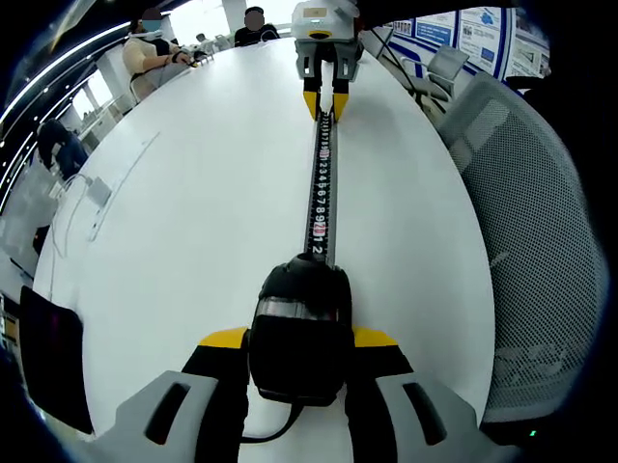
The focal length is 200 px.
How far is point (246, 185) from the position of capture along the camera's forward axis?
0.231 metres

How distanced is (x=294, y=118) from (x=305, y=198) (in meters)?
0.175

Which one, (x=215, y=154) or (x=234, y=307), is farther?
(x=215, y=154)

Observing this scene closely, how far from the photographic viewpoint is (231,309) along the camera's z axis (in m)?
0.164

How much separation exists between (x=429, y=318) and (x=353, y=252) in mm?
95

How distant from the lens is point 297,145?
25.9cm

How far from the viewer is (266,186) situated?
227 millimetres

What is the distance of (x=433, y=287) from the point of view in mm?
157

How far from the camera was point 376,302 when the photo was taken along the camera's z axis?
0.157 meters

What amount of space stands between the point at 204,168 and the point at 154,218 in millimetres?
101

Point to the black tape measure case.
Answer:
[301,289]

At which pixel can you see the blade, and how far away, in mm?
[319, 183], 215 mm

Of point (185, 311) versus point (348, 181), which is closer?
point (185, 311)

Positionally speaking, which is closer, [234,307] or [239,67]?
[234,307]

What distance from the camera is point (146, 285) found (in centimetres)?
17.8

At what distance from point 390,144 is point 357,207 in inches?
5.05

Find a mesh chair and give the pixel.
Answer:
(541, 241)

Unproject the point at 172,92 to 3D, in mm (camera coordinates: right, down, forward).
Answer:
(-559, -608, 570)

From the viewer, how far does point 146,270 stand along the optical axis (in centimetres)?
18.7

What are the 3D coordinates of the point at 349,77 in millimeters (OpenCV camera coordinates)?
(62, -218, 216)
